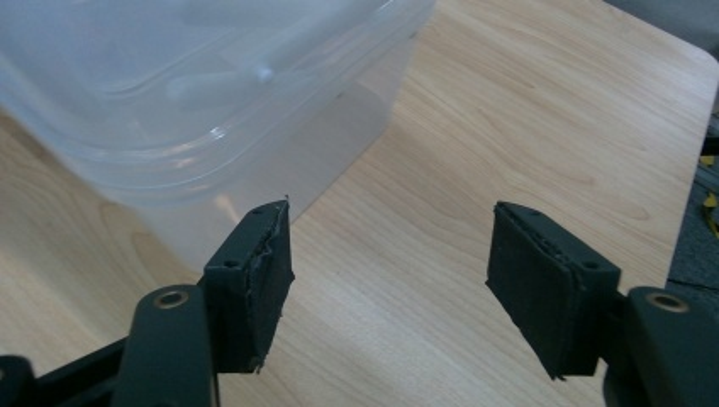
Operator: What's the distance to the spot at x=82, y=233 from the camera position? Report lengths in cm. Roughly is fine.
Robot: 20
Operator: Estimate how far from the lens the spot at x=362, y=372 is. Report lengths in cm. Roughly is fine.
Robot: 18
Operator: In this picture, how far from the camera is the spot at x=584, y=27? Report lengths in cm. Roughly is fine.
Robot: 36
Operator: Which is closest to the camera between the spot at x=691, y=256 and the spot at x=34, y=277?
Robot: spot at x=34, y=277
